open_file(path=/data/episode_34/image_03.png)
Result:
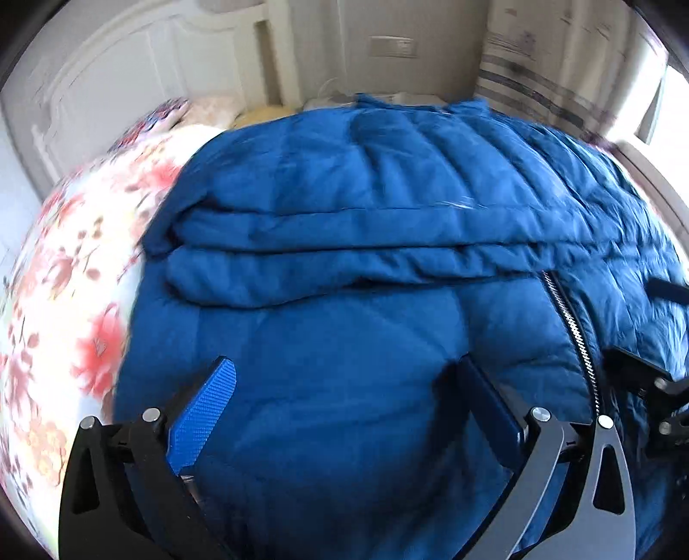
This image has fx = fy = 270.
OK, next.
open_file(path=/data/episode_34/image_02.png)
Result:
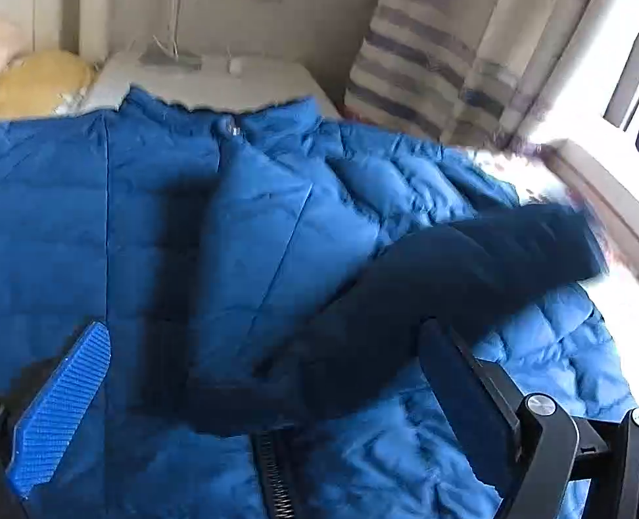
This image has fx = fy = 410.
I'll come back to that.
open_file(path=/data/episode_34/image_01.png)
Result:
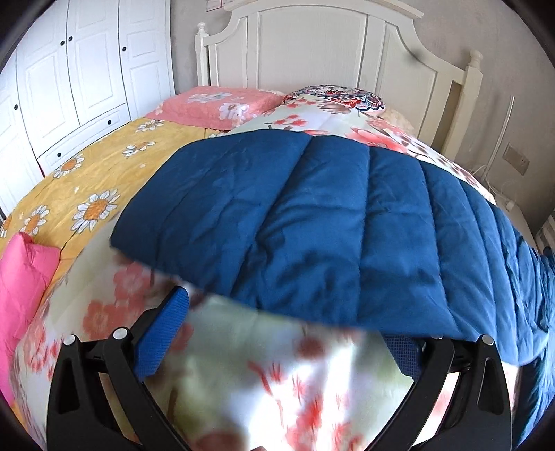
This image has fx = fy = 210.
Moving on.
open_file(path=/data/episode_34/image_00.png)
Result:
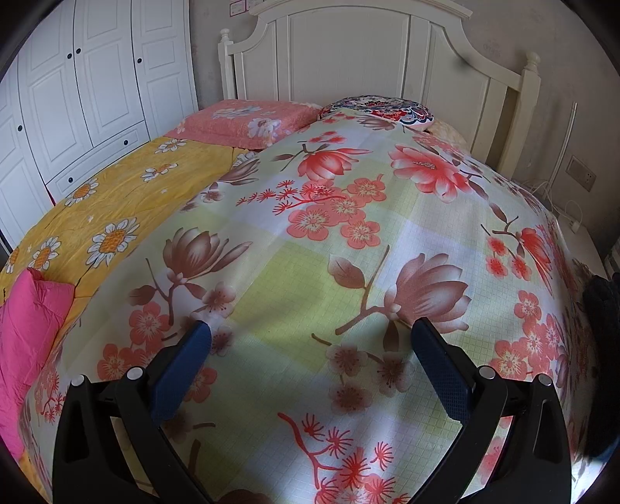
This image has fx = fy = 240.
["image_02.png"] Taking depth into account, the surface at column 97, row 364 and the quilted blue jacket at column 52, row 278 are 11.4 centimeters apart.
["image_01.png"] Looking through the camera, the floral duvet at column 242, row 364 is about 7.5 centimeters away.
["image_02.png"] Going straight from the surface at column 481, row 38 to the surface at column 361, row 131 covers 42.6 centimeters.
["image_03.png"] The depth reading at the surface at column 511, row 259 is 12.1 centimeters.
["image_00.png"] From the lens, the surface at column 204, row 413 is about 7.5 centimeters away.
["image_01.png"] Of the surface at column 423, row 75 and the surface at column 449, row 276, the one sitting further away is the surface at column 423, row 75.
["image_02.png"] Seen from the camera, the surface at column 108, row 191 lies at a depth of 23.8 centimeters.
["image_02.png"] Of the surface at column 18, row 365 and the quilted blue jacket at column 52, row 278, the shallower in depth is the surface at column 18, row 365.
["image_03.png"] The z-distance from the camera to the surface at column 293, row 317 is 12.2 centimeters.
